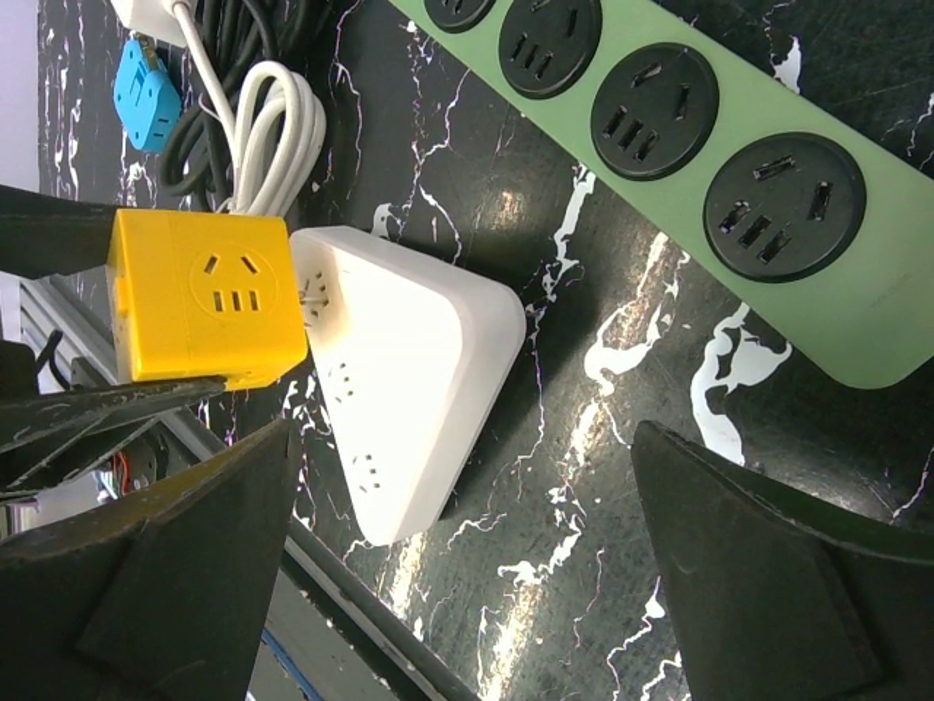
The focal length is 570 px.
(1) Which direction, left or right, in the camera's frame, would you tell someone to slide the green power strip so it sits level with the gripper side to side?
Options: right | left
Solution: left
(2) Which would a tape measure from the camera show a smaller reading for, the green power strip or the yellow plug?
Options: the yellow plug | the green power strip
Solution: the green power strip
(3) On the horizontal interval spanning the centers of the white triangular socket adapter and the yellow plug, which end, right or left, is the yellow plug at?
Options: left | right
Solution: left
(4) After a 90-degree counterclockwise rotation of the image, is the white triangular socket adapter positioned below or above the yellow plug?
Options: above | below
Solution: above
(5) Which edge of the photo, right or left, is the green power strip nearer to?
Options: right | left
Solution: right
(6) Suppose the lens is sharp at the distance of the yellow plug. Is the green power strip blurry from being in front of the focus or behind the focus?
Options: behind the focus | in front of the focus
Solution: in front of the focus
